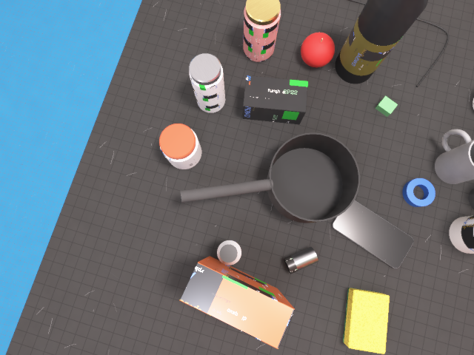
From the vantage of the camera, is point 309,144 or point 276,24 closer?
point 276,24

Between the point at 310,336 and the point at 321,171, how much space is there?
33.3 centimetres

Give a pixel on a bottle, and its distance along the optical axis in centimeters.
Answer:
(229, 252), 58.2 centimeters

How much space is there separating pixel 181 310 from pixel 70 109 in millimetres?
1125

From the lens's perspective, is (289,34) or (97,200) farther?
(289,34)

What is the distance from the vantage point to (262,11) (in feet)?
2.141

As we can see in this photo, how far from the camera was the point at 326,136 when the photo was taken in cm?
66.6

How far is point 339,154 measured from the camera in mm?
703

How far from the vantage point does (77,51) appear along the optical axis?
4.994ft

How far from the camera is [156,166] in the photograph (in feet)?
2.470

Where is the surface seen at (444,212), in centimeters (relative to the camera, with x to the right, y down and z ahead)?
(43.8, 7.4, 73.2)

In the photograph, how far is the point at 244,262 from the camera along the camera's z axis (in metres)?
0.715

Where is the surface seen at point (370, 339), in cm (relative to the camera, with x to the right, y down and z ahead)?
(25.1, 30.4, 65.2)

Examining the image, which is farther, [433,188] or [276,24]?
[433,188]

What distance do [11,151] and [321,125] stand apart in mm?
1307

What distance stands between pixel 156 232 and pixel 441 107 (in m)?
0.681

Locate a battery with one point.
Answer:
(301, 259)

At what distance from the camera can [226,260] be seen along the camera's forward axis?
580mm

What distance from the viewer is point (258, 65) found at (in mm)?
795
